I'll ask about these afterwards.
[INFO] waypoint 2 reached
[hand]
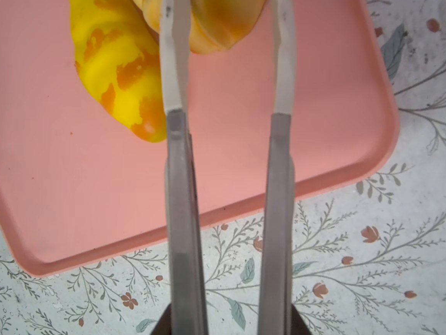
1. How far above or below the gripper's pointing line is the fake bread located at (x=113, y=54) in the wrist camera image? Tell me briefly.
Roughly 7.5cm up.
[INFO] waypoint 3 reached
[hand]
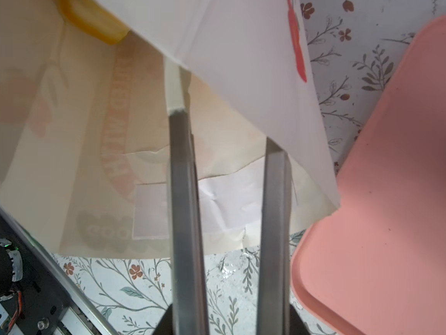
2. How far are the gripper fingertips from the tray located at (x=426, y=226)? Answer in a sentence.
It measures 20.6cm.
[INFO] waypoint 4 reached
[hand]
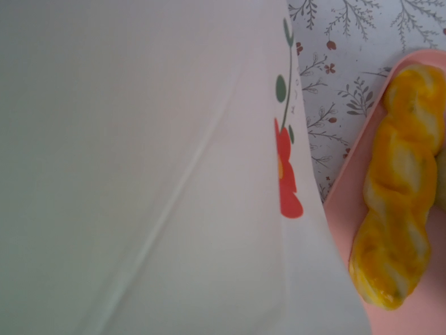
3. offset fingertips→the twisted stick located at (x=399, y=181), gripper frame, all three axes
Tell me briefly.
14.3cm to the right, 0.3cm up and 7.5cm forward, gripper frame.
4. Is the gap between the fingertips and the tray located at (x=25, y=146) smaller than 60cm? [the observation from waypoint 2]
Yep
